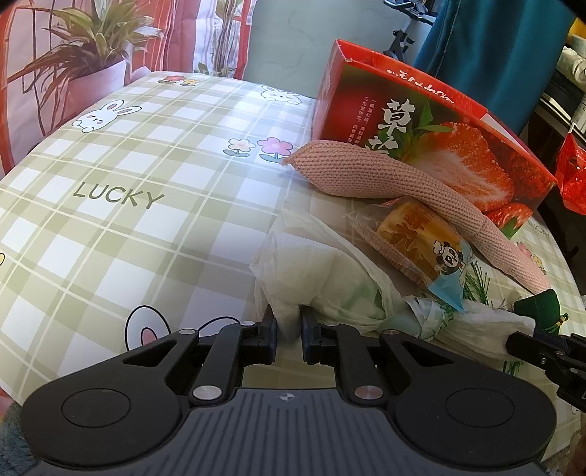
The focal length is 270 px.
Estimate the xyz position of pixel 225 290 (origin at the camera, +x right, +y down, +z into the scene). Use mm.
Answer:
(-41, 28, 174)

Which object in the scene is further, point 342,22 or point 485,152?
point 342,22

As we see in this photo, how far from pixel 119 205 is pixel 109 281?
7.3cm

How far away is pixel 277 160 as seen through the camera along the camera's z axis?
0.921 feet

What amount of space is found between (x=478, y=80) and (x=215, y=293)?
0.59 meters

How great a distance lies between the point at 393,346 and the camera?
8.0cm

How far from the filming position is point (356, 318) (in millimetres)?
147

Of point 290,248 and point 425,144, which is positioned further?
point 425,144

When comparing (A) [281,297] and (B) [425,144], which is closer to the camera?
(A) [281,297]

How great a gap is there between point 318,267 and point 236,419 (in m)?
0.09

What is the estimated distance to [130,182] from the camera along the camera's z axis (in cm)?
21.4

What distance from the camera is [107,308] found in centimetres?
14.3

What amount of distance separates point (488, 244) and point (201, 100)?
16.35 inches

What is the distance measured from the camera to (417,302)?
15.4 cm

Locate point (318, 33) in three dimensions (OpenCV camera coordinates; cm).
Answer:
(20.0, -146.2, 145.2)

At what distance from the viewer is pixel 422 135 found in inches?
8.55

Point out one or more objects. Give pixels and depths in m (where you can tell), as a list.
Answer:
- knotted white plastic bag (329, 271): 0.133 m
- checked tablecloth (146, 182): 0.218 m
- green stuffed ornament (538, 305)
- wrapped cake snack (421, 238): 0.186 m
- open red strawberry carton (457, 121): 0.198 m

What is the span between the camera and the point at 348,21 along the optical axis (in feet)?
4.47
